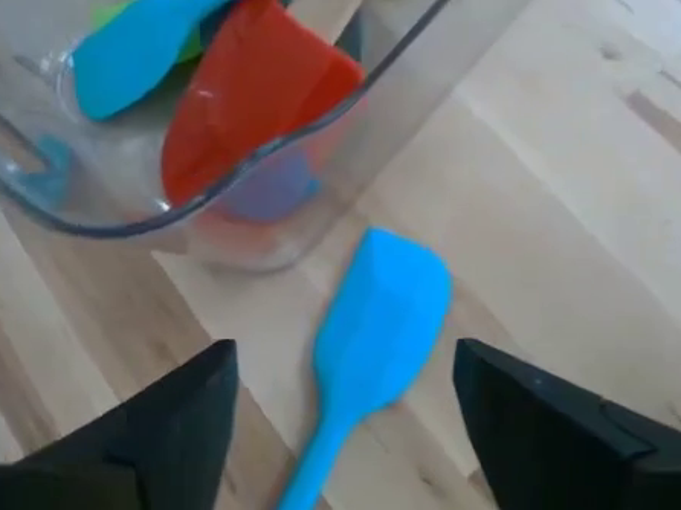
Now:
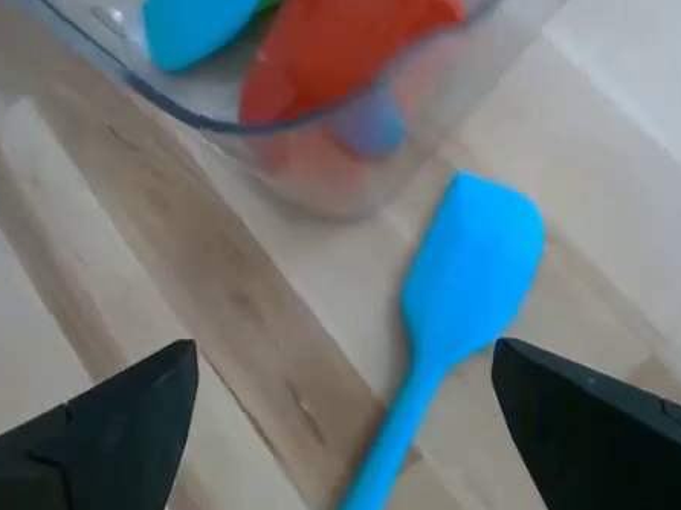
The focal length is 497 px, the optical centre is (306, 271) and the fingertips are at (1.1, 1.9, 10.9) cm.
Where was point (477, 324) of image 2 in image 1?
[384, 377]
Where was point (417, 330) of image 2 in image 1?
[328, 383]
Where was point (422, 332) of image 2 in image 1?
[332, 384]
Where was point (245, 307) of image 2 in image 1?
[163, 355]
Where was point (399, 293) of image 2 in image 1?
[312, 346]
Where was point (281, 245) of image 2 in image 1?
[202, 296]
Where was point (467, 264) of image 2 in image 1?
[377, 319]
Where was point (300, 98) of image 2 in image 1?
[215, 161]
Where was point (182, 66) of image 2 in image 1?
[109, 114]
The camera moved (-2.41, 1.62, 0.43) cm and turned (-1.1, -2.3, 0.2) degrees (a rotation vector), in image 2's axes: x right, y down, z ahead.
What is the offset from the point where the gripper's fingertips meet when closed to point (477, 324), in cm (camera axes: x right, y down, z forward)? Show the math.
In image 1: (384, 377)
Lens distortion: small
With the camera's turn undone = (384, 377) rotated by (1.1, 2.3, -0.2) degrees = (405, 367)
Disparity in x = 405 - 477 = -72 px
Pixels from centre = 405 - 306 = 99 px
Depth = (focal length × move right - pixels from centre × move ahead) / disparity = (497 × (-2.41) - 99 × 0.43) / (-72) = (-1197.77 - 42.57) / (-72) = -1240.34 / (-72) = 17.2 cm
Right of the camera = (x - centre x) × depth / focal length = (477 - 306) × 17.2 / 497 = 5.9 cm
Down from the camera = (y - centre y) × depth / focal length = (324 - 271) × 17.2 / 497 = 1.8 cm
Offset = (right, down, depth) - fingertips = (5.9, 1.8, 17.2) - (1.1, 1.9, 10.9) = (4.8, -0.1, 6.3) cm
Would the fingertips close on that exact spot? no
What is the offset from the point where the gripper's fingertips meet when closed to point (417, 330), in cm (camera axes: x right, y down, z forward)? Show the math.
In image 1: (328, 383)
Lens distortion: small
With the camera's turn undone = (328, 383) rotated by (1.1, 2.3, -0.2) degrees = (348, 373)
Disparity in x = 348 - 417 = -69 px
Pixels from centre = 348 - 306 = 42 px
Depth = (focal length × move right - pixels from centre × move ahead) / disparity = (497 × (-2.41) - 42 × 0.43) / (-69) = (-1197.77 - 18.06) / (-69) = -1215.83 / (-69) = 17.6 cm
Right of the camera = (x - centre x) × depth / focal length = (417 - 306) × 17.6 / 497 = 3.9 cm
Down from the camera = (y - centre y) × depth / focal length = (330 - 271) × 17.6 / 497 = 2.1 cm
Offset = (right, down, depth) - fingertips = (3.9, 2.1, 17.6) - (1.1, 1.9, 10.9) = (2.8, 0.2, 6.7) cm
Would the fingertips close on that exact spot? no
